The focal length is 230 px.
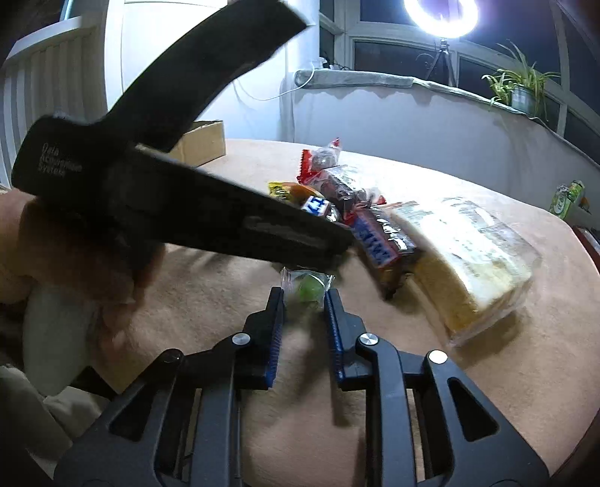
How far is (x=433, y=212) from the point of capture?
149 mm

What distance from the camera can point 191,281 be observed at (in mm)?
140

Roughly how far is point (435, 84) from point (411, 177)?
52.3 centimetres

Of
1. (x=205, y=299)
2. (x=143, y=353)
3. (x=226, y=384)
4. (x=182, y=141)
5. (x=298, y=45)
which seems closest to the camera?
(x=226, y=384)

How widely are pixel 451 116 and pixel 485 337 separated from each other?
73.1 centimetres

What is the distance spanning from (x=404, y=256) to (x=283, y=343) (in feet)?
0.25

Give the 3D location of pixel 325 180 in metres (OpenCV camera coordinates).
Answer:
(0.022, -0.051, 0.200)

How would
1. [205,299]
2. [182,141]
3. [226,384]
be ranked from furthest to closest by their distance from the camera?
[182,141], [205,299], [226,384]

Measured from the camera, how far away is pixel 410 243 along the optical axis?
121mm

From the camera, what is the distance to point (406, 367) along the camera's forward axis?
6.5 cm

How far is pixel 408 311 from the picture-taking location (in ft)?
0.40

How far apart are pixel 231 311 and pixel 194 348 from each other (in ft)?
0.10

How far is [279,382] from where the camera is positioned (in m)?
0.09

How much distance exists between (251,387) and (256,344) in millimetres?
17

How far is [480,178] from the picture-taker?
59.2 centimetres

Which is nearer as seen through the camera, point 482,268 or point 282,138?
point 482,268

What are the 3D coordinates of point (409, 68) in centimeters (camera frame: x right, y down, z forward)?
(67.7, -106.0, 104.2)

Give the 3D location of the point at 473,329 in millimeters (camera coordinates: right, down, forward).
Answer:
(84, 44, 83)

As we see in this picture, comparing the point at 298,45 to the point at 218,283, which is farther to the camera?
the point at 298,45

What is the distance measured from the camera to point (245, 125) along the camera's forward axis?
2.104 ft

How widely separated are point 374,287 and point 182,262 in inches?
5.34

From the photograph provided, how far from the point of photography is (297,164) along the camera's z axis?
0.33 m

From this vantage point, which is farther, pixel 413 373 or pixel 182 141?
pixel 182 141
